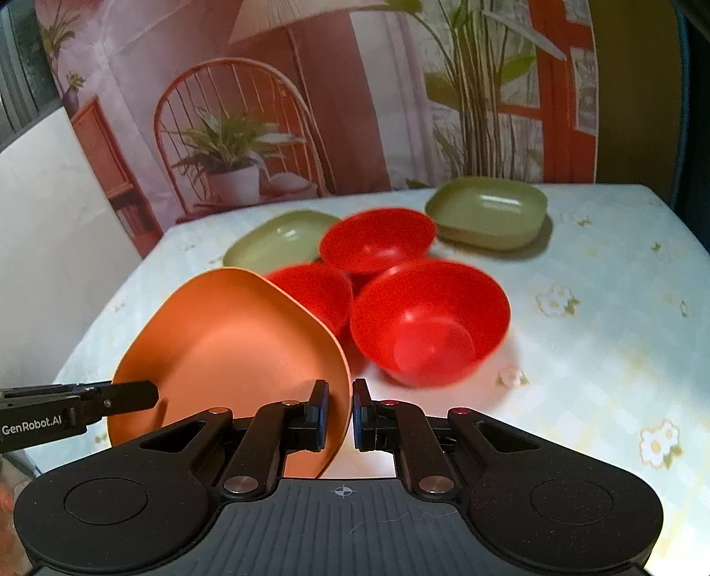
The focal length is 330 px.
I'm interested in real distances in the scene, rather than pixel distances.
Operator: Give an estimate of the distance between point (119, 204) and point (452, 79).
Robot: 96.1 cm.
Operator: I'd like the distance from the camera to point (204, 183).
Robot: 70.2 cm.
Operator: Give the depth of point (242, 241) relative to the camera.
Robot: 43.6 cm.
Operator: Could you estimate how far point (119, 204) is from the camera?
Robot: 82.0 cm.
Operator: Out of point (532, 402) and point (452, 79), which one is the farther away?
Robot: Point (452, 79).
